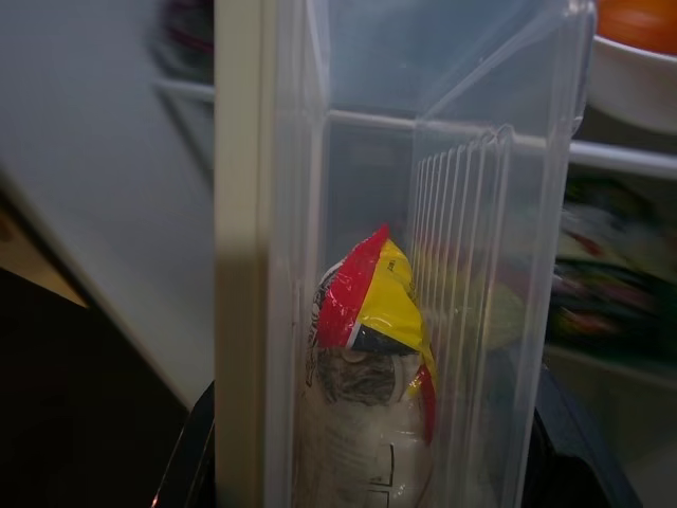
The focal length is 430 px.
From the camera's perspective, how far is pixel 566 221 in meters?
0.382

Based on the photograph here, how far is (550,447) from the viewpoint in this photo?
0.219 feet

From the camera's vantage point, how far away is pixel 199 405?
0.077 metres

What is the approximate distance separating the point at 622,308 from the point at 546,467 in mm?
332

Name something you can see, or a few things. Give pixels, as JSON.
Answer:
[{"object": "container", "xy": [424, 266]}]

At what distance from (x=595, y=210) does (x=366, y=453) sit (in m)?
0.384

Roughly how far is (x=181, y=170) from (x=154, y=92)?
7.4 cm

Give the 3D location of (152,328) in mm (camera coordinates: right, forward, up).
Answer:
(-182, 416, -79)

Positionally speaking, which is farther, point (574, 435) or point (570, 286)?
point (570, 286)

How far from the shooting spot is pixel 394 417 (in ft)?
0.270

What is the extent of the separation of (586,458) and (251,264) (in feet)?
0.191

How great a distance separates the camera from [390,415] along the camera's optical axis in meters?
0.082

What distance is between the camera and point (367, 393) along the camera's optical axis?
3.29 inches

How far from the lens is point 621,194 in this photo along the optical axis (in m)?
0.389

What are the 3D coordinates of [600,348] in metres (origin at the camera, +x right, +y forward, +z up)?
(0.200, 0.329, -0.078)

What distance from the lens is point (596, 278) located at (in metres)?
0.355
